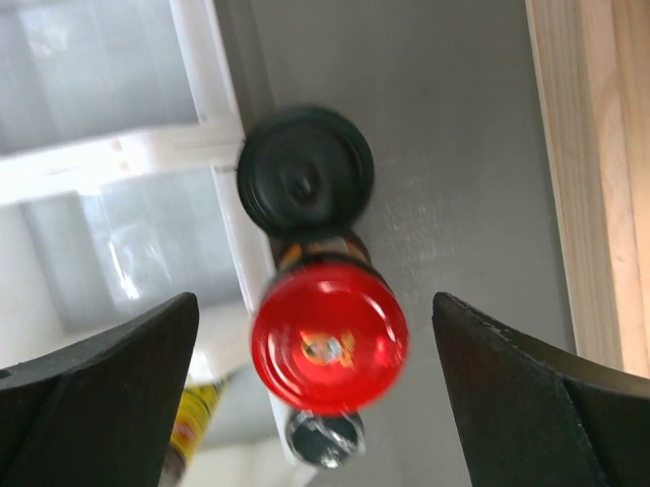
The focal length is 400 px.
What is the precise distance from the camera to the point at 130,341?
95 mm

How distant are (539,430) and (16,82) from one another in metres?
0.342

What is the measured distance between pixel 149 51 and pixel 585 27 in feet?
0.867

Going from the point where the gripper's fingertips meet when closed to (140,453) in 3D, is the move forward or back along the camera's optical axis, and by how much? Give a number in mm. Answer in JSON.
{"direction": "back", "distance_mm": 48}

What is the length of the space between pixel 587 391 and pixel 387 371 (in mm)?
106

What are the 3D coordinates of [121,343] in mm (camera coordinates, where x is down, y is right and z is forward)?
(23, -48, 93)

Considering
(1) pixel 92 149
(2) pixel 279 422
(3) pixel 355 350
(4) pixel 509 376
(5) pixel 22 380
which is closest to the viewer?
(5) pixel 22 380

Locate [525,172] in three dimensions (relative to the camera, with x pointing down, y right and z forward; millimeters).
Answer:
(-53, 144, 284)

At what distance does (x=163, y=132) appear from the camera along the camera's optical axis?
0.205m

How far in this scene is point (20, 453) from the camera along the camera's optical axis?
0.201ft

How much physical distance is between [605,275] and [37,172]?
337 millimetres

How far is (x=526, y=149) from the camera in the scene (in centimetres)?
28.1

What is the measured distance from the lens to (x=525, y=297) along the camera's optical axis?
0.997 feet

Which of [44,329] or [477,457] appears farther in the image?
[44,329]

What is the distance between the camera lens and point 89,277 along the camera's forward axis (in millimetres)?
292

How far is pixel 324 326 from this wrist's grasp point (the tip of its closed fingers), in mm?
17

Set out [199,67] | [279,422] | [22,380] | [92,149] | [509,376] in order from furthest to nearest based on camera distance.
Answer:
[279,422] > [199,67] > [92,149] > [509,376] > [22,380]

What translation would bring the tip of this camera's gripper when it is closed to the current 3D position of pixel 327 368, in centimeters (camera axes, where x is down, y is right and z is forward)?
(3.0, 0.5, 1.5)

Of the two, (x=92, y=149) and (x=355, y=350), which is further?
(x=92, y=149)

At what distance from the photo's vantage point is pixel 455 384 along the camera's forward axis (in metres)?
0.125

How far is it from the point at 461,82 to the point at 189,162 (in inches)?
7.41

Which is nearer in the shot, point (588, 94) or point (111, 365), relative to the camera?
point (111, 365)

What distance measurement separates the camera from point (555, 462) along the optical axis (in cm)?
7.2

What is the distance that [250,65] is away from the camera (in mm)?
266

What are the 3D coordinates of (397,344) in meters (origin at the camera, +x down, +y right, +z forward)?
(0.040, 0.030, 0.162)

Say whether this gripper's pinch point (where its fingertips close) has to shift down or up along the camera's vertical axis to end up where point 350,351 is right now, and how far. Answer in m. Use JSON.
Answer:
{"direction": "down", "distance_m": 0.023}
